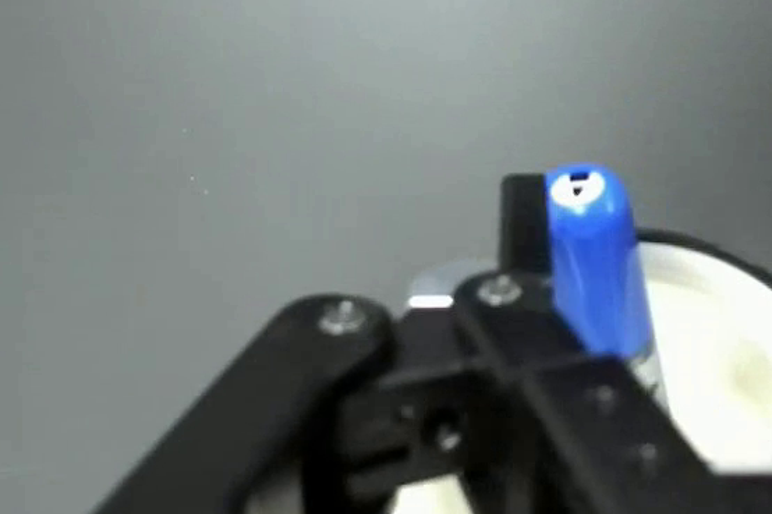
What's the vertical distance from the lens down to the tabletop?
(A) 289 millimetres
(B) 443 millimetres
A
